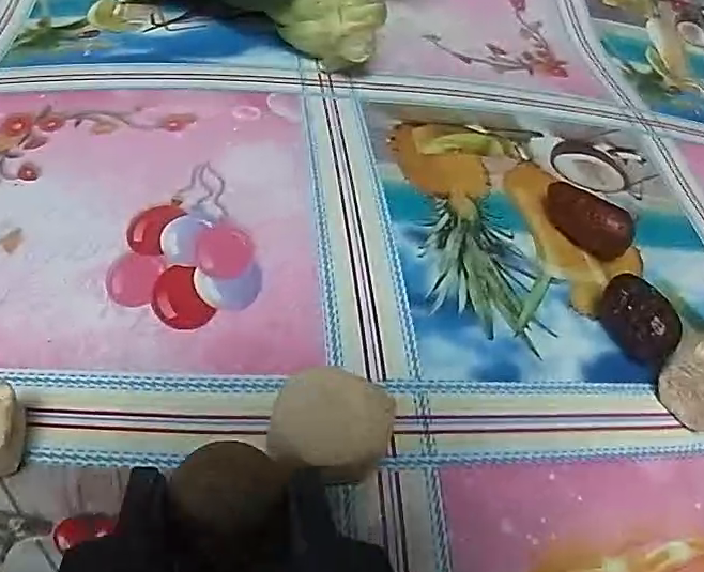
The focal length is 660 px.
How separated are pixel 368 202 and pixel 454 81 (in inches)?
3.72

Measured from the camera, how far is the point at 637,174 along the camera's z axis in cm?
23.9

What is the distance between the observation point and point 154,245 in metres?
0.170

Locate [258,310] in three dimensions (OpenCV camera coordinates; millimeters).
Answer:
(-23, 6, 161)

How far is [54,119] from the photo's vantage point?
0.673 ft

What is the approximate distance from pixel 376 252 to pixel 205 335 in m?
0.054

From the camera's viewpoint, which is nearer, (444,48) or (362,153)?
(362,153)

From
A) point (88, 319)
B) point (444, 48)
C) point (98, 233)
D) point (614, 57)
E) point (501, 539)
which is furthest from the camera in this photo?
point (614, 57)

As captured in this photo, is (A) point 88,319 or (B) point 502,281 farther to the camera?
(B) point 502,281

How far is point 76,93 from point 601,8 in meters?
0.281

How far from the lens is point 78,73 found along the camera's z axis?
228 millimetres

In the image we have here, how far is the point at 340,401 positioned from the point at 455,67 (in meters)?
0.187

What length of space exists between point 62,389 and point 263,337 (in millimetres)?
49

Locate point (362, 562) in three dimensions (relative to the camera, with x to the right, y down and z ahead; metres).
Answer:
(0.003, 0.041, 0.092)

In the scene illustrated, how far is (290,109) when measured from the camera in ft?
0.740

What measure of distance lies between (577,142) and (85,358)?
196 mm

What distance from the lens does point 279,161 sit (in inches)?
8.01

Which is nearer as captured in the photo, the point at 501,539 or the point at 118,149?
the point at 501,539

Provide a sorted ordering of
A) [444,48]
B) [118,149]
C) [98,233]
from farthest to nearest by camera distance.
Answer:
[444,48]
[118,149]
[98,233]

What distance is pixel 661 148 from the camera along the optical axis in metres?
0.257

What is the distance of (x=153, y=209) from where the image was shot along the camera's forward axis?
0.180 metres

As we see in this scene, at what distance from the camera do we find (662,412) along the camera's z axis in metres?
0.160

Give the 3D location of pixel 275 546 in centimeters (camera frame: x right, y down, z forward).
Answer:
(-1.3, 4.8, 11.5)
